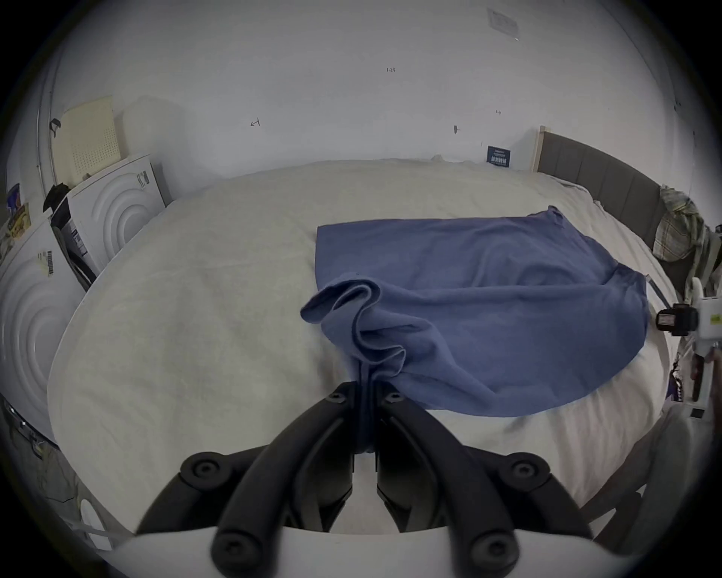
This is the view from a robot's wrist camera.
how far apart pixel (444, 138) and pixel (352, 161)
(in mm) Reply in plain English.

In the real scene, pixel (444, 138) and pixel (352, 161) are separated by 529 mm, point to point.

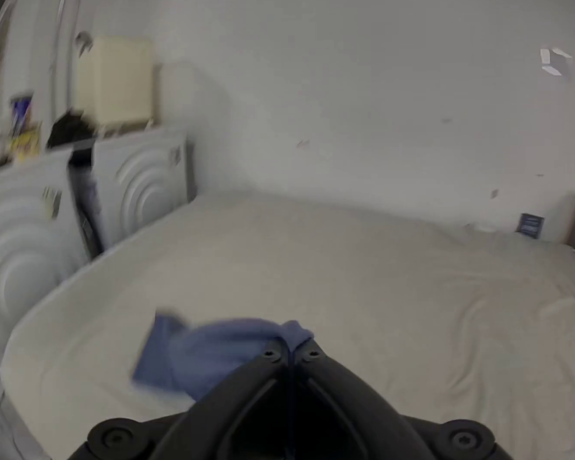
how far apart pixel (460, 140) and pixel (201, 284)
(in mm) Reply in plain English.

In the real scene, pixel (460, 140) and pixel (201, 284) are separated by 1173 mm, point to point.

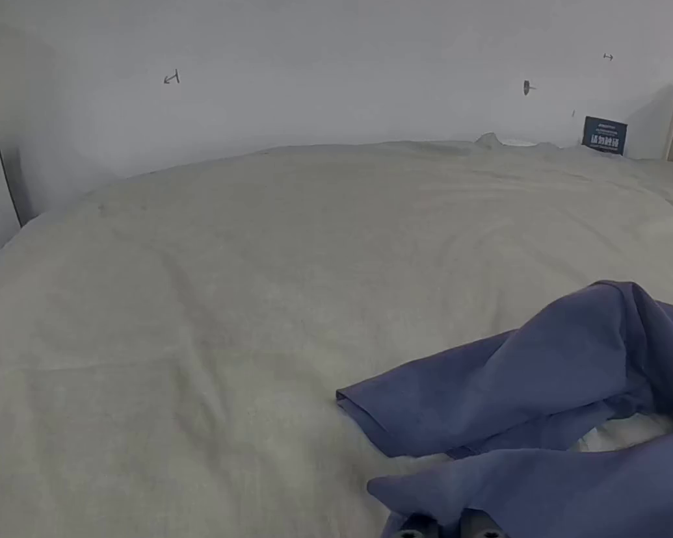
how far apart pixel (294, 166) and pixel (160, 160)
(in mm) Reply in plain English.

In the real scene, pixel (294, 166) and pixel (160, 160) are separated by 549 mm, point to point.

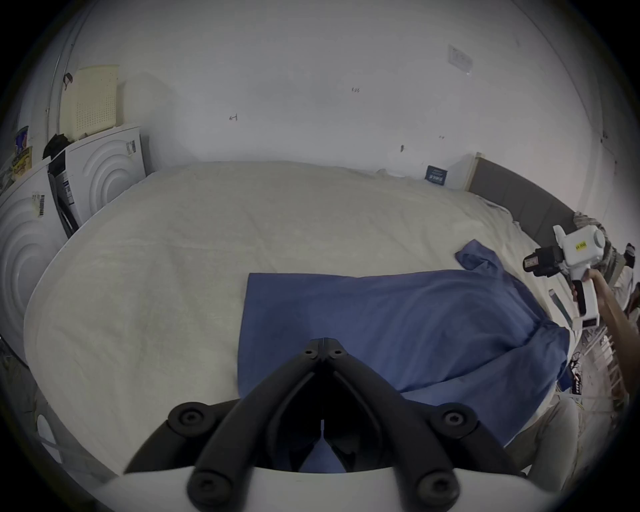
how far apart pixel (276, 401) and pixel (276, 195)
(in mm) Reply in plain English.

In the real scene, pixel (276, 401) and pixel (276, 195) are separated by 501 mm, point to point.

